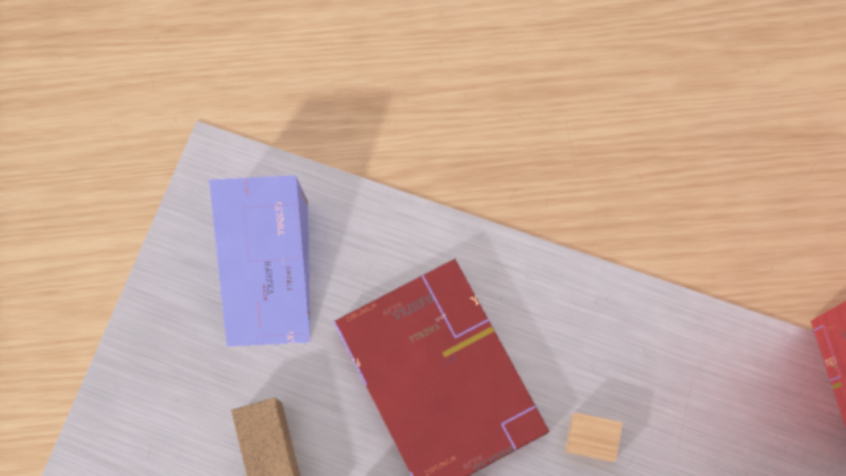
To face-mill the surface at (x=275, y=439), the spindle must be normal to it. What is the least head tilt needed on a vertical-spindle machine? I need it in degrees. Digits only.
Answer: 1
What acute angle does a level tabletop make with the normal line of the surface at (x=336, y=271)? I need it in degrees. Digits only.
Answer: 90
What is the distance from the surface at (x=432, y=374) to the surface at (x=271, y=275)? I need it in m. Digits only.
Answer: 0.12
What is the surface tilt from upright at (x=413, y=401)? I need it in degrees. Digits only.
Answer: 90
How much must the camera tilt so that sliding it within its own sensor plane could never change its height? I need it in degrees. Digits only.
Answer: 14
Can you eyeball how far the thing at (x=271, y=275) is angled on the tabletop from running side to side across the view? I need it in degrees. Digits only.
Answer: 88
